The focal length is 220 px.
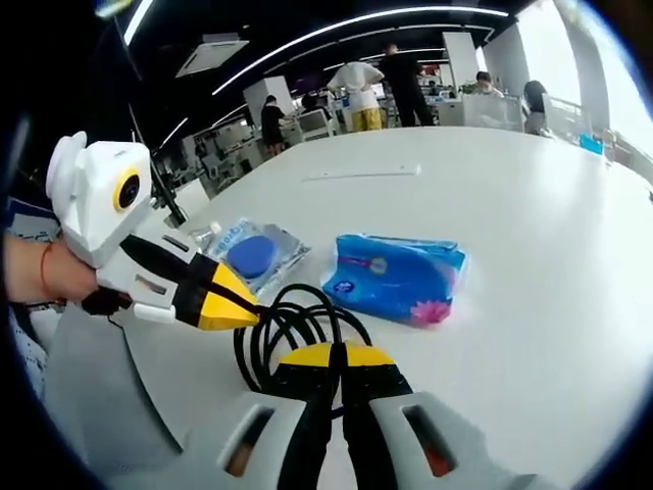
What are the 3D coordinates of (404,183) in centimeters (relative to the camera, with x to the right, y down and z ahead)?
(13.3, -12.6, 38.9)

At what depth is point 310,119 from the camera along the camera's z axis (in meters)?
2.653

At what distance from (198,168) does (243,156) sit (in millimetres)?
1461

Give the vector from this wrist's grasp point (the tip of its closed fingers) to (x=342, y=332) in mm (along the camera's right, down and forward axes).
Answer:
(-5, 24, 64)

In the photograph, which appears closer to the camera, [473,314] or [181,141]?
[473,314]

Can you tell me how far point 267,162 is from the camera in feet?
3.089

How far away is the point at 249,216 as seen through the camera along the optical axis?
18.44 inches

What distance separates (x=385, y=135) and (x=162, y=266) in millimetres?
872

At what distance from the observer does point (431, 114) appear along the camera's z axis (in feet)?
6.931

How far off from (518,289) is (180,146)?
653.2cm

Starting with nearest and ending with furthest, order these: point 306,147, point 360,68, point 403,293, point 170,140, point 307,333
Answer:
1. point 307,333
2. point 403,293
3. point 306,147
4. point 360,68
5. point 170,140

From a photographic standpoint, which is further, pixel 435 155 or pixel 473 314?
pixel 435 155

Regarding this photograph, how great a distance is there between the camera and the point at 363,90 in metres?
2.004

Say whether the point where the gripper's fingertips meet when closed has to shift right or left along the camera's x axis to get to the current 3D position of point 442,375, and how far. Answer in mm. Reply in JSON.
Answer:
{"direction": "right", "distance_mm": 72}

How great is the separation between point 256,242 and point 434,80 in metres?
6.016

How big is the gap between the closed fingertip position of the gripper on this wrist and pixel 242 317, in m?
0.079

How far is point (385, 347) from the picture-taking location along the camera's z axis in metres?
0.167

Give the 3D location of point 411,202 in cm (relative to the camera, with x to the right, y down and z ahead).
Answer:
(12.3, -7.4, 33.0)

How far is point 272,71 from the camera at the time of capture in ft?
13.398

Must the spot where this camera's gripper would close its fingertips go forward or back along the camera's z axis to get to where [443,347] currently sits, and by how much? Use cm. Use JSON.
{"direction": "forward", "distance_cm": 2.2}

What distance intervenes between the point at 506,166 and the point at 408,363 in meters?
0.483

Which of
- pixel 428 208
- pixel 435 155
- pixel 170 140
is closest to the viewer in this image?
pixel 428 208

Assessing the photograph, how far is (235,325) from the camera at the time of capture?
0.135m

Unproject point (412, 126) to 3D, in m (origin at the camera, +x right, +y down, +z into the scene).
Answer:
(0.975, -1.548, 2.291)

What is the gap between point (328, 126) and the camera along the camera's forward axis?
2692mm

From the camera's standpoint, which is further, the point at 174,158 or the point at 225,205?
the point at 174,158
